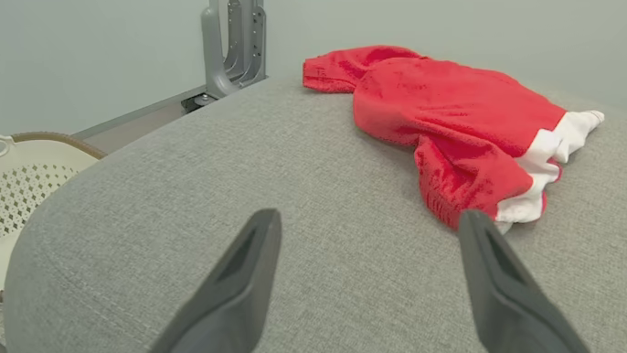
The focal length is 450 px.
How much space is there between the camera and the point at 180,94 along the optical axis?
914 mm

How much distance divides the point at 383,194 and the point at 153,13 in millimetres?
664

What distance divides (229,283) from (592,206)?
0.935 ft

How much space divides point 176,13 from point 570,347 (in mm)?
872

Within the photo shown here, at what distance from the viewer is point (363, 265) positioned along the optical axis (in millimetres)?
236

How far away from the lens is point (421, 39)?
82.0 cm

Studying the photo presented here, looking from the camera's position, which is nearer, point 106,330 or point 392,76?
point 106,330

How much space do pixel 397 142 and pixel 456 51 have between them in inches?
22.40

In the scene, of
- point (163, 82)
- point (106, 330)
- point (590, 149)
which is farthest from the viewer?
point (163, 82)

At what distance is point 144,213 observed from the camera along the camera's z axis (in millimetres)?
268

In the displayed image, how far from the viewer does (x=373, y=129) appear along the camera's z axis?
31.8 centimetres

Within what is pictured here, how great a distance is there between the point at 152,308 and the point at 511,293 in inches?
7.38

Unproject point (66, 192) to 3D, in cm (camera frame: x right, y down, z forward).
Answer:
(-15.4, 1.0, 29.4)

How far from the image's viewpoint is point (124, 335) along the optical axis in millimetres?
218

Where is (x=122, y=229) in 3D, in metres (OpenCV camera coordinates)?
(-0.106, 0.030, 0.260)

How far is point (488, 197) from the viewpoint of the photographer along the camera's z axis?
23.6 cm

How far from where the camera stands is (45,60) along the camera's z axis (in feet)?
2.239

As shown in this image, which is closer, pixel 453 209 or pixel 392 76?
pixel 453 209

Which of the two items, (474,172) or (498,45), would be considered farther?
(498,45)

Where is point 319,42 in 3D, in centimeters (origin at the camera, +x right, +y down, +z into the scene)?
(1.5, -27.1, 92.4)

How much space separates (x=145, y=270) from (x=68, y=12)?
1.940ft

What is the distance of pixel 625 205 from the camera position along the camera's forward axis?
0.941ft

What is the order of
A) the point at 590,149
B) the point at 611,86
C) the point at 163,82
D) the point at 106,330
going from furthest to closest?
the point at 163,82
the point at 611,86
the point at 590,149
the point at 106,330
